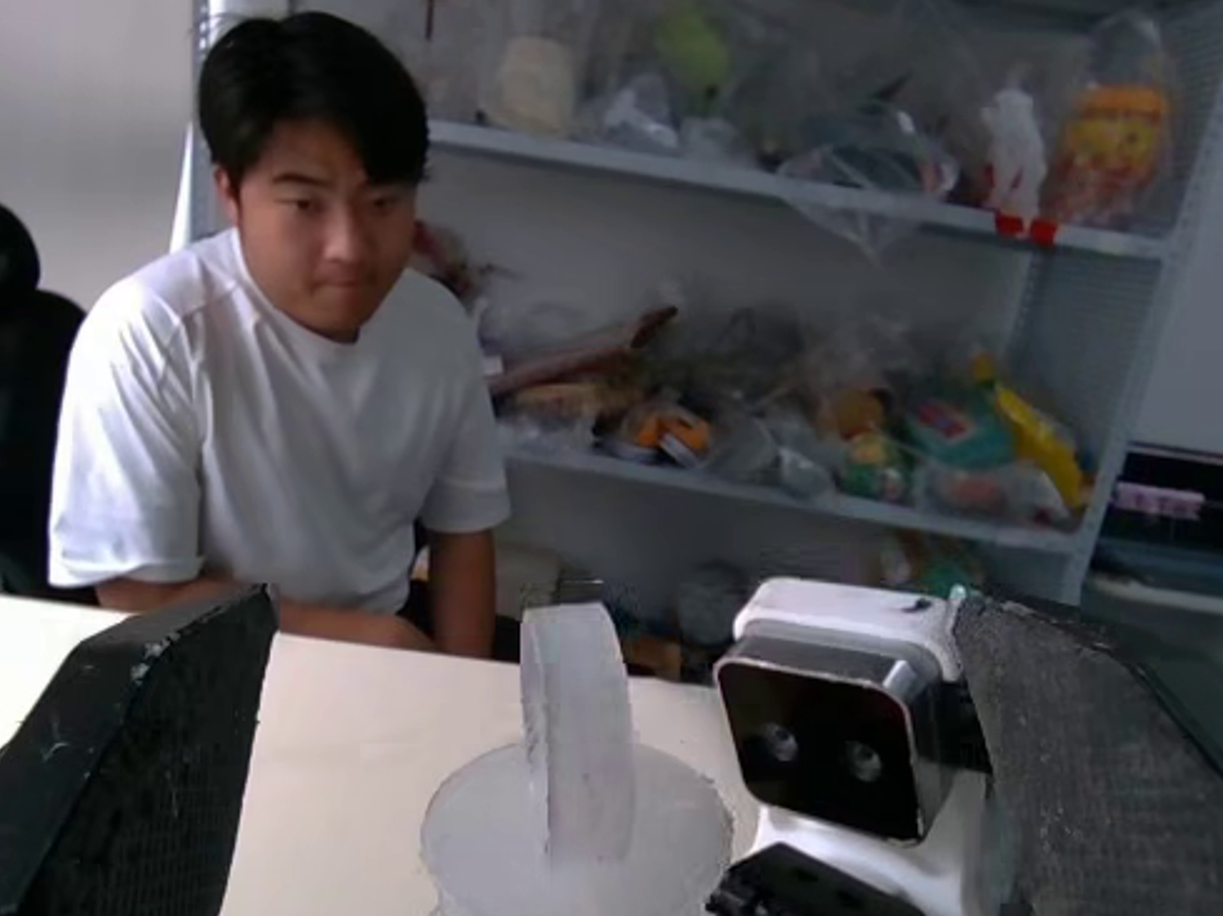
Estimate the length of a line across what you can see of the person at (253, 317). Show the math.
True size ≈ 36.5 cm
Endpoints: (100, 299), (475, 344)
Size in the image = sqrt((475 - 100)^2 + (344 - 299)^2) = 378 px
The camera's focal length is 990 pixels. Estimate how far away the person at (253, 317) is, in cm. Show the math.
Depth = focal length * true size / size in the image = 990 * 36.5 / 378 = 95.6 cm
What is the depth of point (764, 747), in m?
0.20
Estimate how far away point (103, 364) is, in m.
0.88
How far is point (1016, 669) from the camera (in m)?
0.09
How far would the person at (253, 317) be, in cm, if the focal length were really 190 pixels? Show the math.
Depth = focal length * true size / size in the image = 190 * 36.5 / 378 = 18.3 cm
